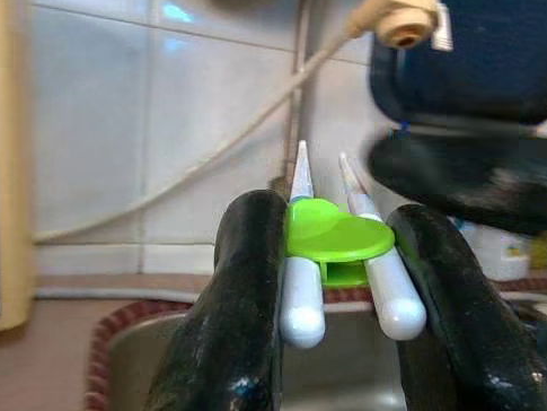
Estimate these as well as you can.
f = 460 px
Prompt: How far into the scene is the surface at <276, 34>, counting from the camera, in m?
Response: 0.534

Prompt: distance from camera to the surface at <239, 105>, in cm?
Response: 53.3

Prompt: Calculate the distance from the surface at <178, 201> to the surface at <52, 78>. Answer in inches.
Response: 6.9

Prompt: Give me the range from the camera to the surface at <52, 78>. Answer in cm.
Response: 46.7

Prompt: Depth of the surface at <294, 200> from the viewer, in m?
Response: 0.114

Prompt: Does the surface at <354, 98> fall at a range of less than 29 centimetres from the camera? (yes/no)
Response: no

